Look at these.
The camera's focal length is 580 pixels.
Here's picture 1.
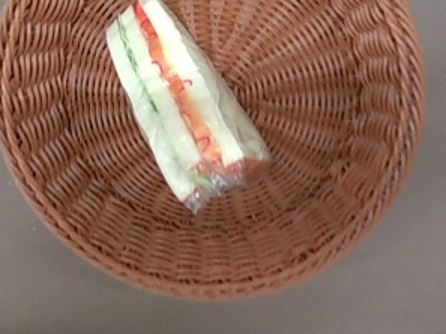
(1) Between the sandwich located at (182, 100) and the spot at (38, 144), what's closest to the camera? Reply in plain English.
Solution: The sandwich located at (182, 100), by the look of it.
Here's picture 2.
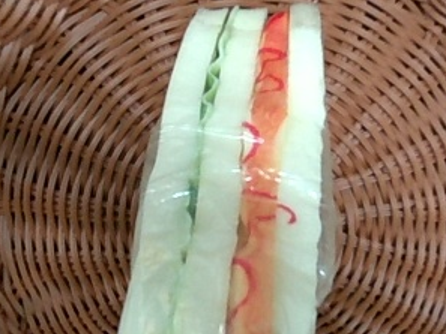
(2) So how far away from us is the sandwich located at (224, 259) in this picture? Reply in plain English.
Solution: The camera is 151 millimetres from the sandwich located at (224, 259).
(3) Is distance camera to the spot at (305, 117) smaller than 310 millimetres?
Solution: Yes
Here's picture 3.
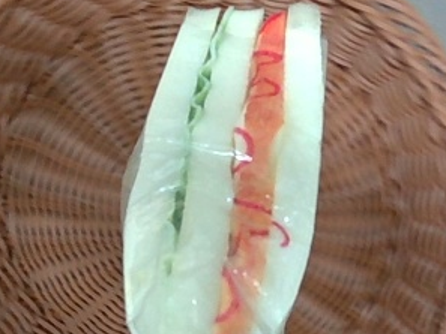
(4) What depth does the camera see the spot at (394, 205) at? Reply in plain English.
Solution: It's 309 millimetres away.
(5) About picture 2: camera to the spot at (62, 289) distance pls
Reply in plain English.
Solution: 251 millimetres.
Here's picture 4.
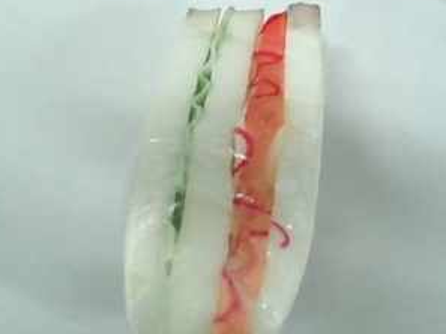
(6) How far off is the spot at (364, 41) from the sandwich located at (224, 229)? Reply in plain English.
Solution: Looks like 145 millimetres.
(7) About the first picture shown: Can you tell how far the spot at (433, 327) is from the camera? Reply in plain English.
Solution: Depth: 505 millimetres.
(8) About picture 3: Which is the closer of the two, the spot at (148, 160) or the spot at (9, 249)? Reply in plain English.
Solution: Going with the spot at (148, 160).
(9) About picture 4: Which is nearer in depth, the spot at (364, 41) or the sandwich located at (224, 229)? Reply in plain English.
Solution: The sandwich located at (224, 229) is nearer the lens.
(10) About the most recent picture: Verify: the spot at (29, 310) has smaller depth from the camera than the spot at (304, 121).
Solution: No
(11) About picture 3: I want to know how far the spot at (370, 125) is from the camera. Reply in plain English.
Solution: Approximately 303 millimetres.
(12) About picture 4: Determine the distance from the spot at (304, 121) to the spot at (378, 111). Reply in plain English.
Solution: About 110 millimetres apart.
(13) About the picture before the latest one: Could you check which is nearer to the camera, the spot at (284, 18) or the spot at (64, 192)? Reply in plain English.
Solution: The spot at (284, 18) is closer.
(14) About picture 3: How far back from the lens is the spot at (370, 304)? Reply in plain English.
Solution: Estimated at 321 millimetres.
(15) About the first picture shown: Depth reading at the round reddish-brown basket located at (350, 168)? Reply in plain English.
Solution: Close to 436 millimetres.
